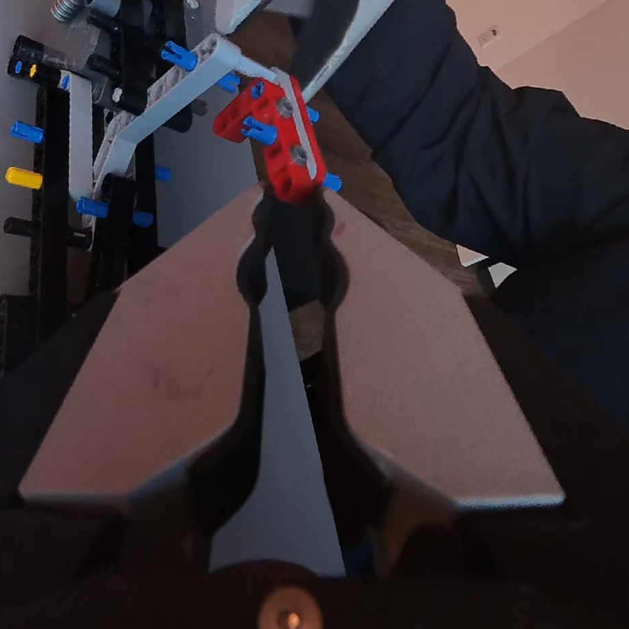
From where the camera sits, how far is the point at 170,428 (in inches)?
2.92

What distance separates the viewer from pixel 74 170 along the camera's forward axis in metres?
0.165

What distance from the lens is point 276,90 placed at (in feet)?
0.473

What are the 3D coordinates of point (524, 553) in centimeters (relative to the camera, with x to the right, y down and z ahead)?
(2.2, 2.5, 6.4)

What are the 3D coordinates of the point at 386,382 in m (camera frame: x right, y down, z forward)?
(0.010, 0.009, 0.081)

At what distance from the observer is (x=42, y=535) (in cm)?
6.3

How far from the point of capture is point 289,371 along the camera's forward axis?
254mm

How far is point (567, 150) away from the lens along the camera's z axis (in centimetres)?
38.4

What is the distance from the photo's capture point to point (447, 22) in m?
0.357

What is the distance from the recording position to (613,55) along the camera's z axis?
2272 mm

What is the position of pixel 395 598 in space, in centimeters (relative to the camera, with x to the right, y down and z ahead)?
(0.8, 2.6, 5.6)

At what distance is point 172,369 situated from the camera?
82 mm
